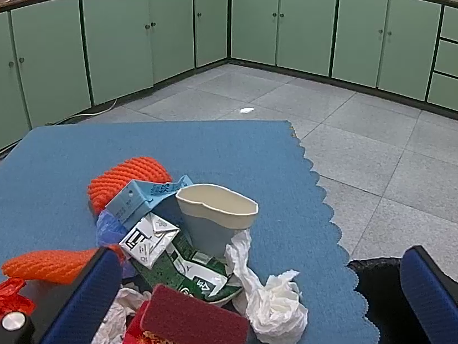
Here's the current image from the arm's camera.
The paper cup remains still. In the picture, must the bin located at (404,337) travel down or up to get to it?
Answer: Up
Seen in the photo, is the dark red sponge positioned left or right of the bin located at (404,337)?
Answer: Left
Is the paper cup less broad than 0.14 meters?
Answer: Yes
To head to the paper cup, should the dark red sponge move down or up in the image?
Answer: Up
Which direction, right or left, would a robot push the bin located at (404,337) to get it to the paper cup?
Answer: Left
